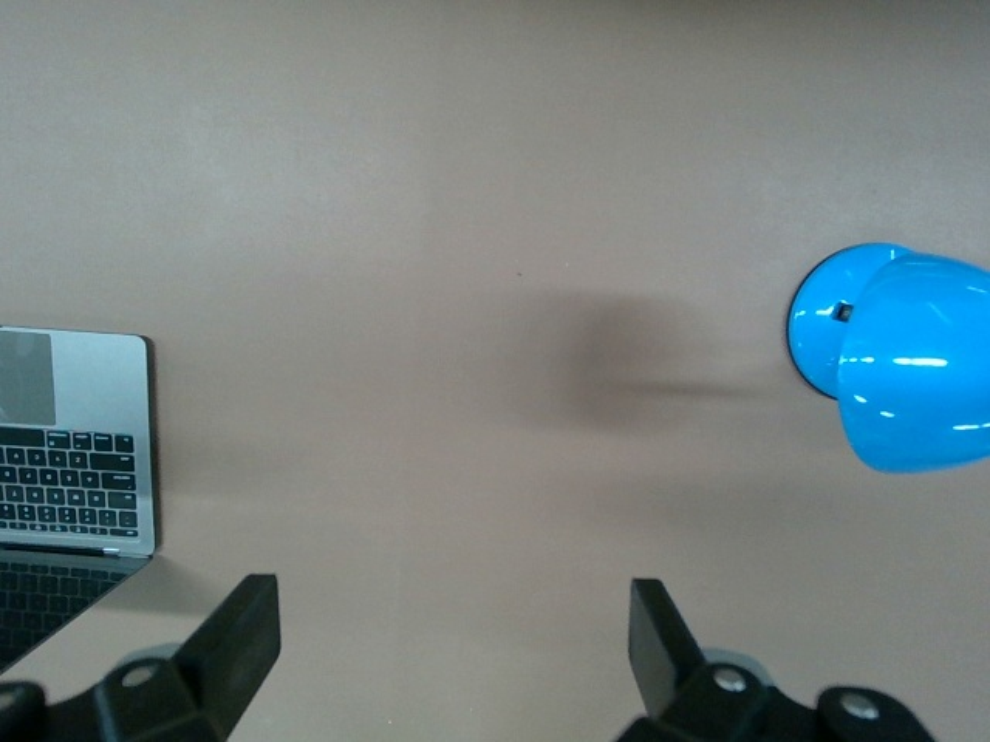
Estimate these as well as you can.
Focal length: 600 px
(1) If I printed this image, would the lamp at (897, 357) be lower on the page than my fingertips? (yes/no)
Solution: no
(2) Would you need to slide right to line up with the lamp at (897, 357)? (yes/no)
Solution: yes
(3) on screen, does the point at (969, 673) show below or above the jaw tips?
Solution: below
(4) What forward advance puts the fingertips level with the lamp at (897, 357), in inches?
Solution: 5.3
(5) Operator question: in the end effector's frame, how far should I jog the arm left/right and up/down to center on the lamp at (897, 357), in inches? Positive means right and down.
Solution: (8.2, -2.1)
